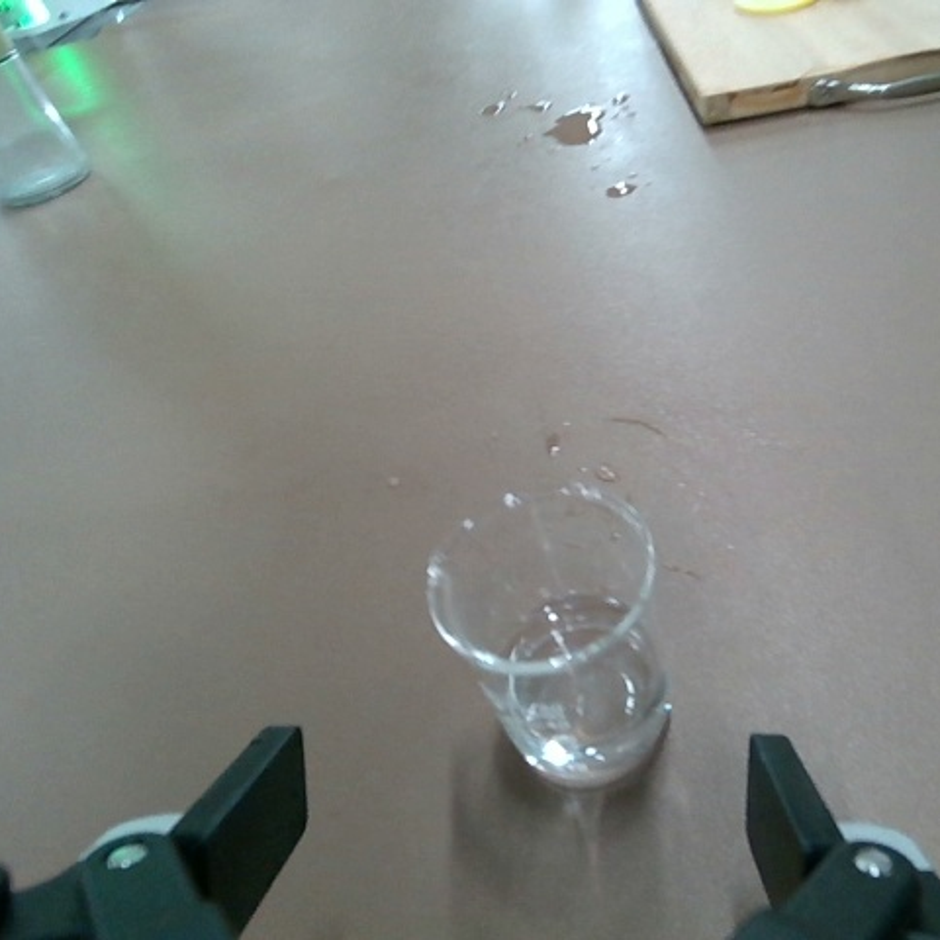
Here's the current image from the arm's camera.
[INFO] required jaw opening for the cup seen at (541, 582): 6 cm
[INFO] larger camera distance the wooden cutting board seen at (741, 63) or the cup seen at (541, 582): The wooden cutting board
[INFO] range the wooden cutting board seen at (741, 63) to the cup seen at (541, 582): 37 cm
